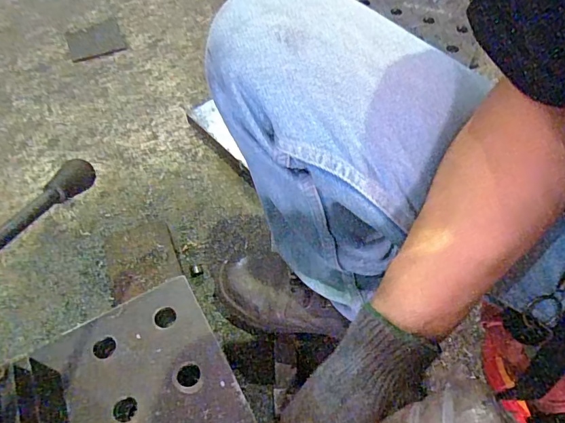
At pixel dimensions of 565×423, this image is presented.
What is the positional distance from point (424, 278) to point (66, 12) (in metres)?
1.120

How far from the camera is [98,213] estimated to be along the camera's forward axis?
716 mm

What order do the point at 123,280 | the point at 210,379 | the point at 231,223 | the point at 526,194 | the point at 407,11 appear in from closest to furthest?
the point at 526,194 < the point at 210,379 < the point at 123,280 < the point at 231,223 < the point at 407,11

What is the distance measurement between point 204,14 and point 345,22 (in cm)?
85.4

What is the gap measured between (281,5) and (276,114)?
0.235ft

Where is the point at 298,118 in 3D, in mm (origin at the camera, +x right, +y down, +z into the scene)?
(11, -65, 304)

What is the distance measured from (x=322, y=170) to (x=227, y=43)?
0.361ft

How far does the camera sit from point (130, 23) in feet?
3.332

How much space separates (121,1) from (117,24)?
0.106 metres

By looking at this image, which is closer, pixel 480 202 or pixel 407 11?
pixel 480 202

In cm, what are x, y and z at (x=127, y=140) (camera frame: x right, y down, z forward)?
(-28.9, -13.2, 80.7)

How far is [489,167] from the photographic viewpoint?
0.942ft

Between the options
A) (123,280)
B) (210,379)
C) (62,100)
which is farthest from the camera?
(62,100)

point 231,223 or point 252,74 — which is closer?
point 252,74

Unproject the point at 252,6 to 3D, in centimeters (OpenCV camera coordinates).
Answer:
(-2.0, -13.7, 28.8)

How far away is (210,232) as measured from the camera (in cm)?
69.9

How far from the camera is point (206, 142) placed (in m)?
0.798

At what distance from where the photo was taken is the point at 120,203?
73.0cm

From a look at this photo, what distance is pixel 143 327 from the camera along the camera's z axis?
514 millimetres

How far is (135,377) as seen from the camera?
48.7 cm

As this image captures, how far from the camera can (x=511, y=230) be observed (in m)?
0.287

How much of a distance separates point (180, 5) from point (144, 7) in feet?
0.297

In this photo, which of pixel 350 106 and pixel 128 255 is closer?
pixel 350 106
